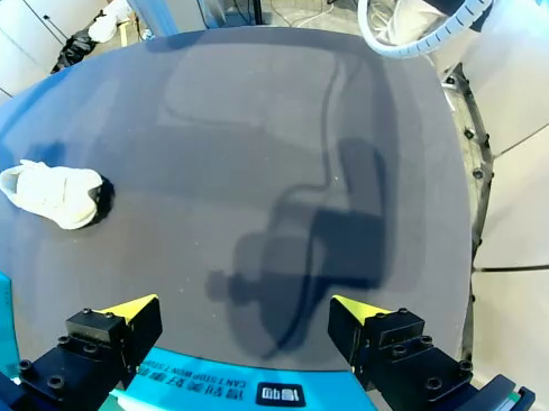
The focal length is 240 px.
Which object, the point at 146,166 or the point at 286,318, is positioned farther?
the point at 146,166

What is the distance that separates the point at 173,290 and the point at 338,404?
0.270m

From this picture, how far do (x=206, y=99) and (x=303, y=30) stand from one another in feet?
0.906

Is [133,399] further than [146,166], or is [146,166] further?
[146,166]

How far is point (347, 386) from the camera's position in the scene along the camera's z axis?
23.1cm

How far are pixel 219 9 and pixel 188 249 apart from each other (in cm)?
94.5

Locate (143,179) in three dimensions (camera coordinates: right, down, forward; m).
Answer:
(-0.211, -0.044, 0.340)

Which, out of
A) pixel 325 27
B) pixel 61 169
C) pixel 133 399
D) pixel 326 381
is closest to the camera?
pixel 133 399

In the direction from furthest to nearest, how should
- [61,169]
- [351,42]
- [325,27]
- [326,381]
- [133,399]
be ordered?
[325,27], [351,42], [61,169], [326,381], [133,399]

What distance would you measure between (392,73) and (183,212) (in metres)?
0.480

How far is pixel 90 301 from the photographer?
0.293 metres

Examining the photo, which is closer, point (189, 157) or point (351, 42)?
point (189, 157)

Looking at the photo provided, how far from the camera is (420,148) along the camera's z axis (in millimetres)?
356

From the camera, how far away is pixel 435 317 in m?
0.295

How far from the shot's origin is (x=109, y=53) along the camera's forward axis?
420 millimetres

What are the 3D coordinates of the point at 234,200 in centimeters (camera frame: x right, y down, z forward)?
(-5.7, -0.7, 33.3)

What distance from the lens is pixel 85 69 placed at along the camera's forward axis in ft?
1.355

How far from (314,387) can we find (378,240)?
0.220 meters

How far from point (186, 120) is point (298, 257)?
28.2 centimetres

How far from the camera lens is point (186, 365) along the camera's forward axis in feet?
0.829

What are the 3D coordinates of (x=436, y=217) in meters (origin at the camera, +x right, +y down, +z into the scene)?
(0.273, 0.018, 0.331)

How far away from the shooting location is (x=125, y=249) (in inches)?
12.39

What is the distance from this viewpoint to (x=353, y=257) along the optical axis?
31.7cm
